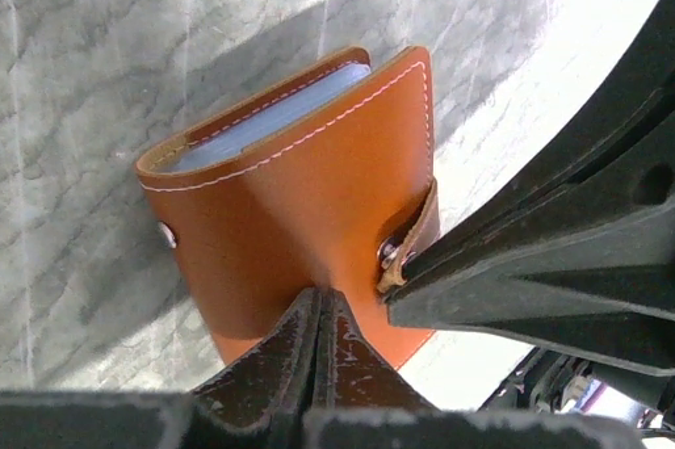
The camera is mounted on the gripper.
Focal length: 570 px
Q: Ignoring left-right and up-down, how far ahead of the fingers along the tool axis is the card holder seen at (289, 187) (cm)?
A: 0.8 cm
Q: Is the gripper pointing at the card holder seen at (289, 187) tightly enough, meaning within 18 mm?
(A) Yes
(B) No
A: B
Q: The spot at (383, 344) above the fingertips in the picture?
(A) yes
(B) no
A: B
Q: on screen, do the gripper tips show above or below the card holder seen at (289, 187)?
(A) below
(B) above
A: A
